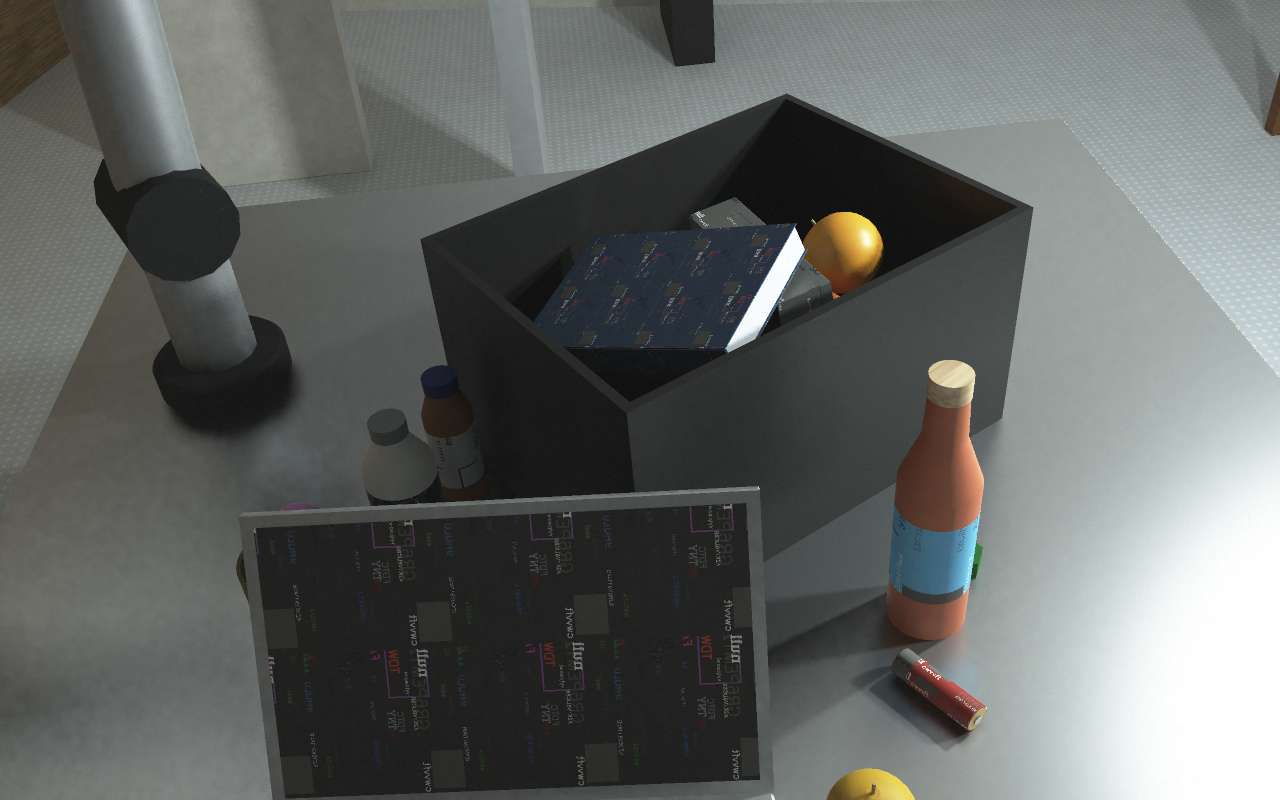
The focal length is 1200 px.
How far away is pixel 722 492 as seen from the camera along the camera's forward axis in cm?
76.8

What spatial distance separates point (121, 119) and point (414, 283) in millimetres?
396

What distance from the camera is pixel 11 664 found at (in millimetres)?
954

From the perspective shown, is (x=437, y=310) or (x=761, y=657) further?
(x=437, y=310)

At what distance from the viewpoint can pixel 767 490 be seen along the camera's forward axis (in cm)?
93.3

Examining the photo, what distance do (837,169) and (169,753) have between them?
758 mm

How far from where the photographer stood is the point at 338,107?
3138 millimetres

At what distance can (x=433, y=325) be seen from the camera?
4.215 feet

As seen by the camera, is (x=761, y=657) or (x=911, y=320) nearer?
(x=761, y=657)

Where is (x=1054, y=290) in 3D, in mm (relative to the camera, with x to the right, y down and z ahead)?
(433, -114, 1250)

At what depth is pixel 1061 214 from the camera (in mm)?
1367

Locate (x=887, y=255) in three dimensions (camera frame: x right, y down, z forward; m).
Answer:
(0.232, -0.136, 1.123)

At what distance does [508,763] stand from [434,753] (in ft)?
0.17

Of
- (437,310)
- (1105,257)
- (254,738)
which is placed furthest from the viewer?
(1105,257)

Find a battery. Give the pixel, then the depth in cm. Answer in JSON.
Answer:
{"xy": [938, 689], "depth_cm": 84.6}

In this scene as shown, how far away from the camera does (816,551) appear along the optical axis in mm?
985

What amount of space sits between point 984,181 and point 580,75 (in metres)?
2.41

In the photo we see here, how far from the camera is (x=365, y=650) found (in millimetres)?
794
